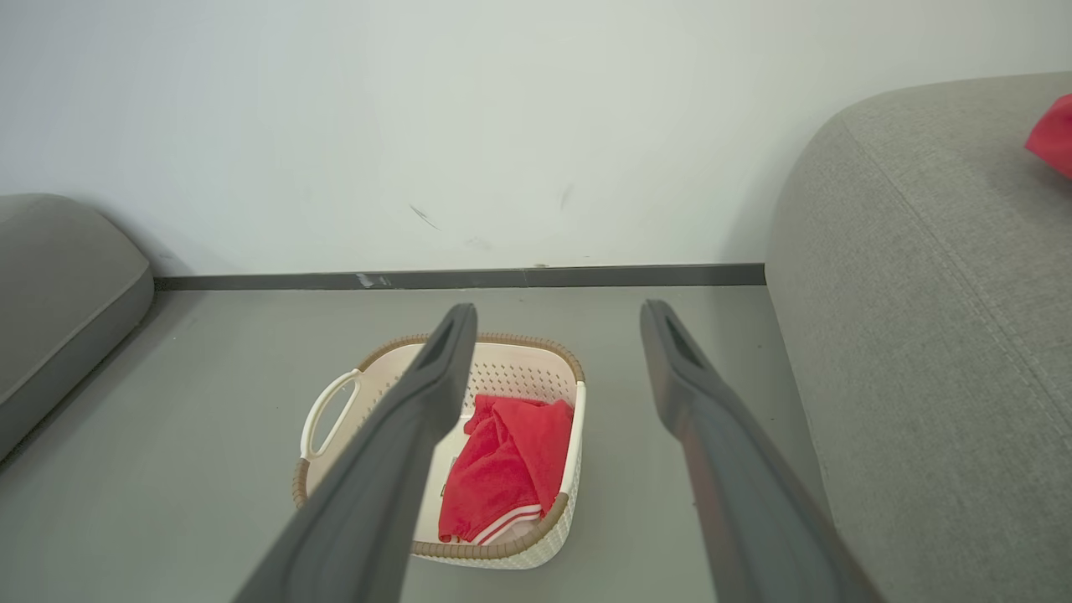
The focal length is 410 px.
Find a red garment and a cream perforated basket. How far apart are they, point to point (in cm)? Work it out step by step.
Red garment: pixel (504, 480), depth ≈ 43.6 cm
Cream perforated basket: pixel (526, 367), depth ≈ 51.0 cm
Difference in the image plane ≈ 11.0 cm
Depth difference = 51.0 − 43.6 = 7.4 cm
Distance = √(difference in the image plane² + depth difference²) = √(11.0² + 7.4²) = 13.3 cm
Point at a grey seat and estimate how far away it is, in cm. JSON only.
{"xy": [76, 277], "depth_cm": 78.6}
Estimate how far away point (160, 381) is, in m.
0.794
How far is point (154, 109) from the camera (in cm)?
65.7
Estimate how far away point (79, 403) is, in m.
0.789
